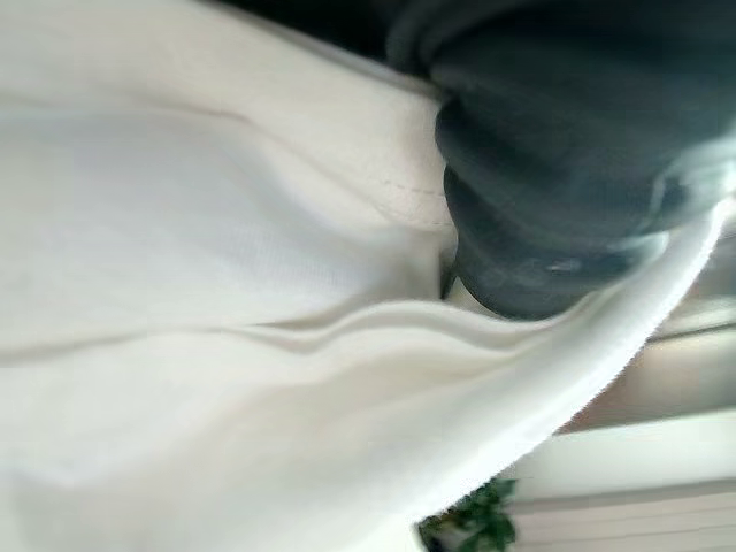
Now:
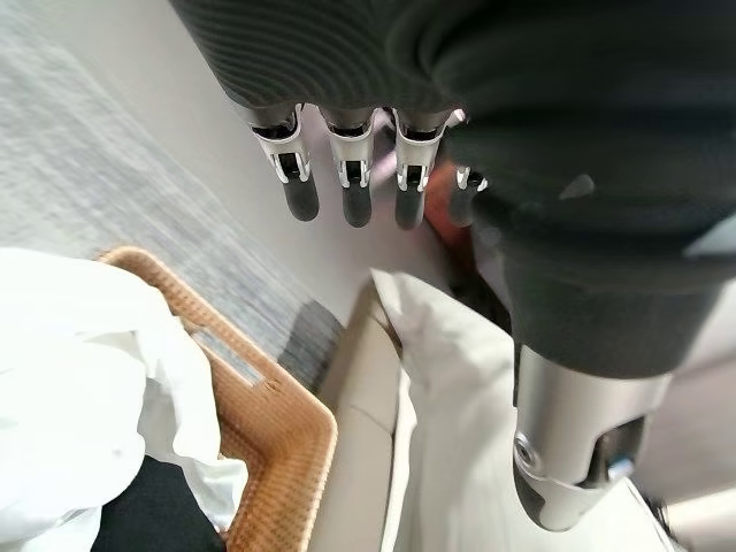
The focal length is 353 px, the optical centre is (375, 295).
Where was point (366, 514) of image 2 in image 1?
out of view
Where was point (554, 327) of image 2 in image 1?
on the gripper
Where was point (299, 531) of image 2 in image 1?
out of view
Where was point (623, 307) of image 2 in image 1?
on the gripper
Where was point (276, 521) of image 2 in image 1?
out of view
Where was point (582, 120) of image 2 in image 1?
on the gripper
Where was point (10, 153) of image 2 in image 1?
out of view
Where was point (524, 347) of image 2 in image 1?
on the gripper
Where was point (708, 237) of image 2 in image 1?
moved
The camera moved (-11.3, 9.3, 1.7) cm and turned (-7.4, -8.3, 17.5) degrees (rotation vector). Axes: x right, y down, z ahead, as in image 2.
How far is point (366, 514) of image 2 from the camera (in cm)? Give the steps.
Match in image 1: out of view, so can't triangulate
Depth ≈ 36.9 cm
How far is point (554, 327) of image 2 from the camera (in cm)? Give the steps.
Match in image 1: it moves with the camera, so can't triangulate
Depth ≈ 7.1 cm
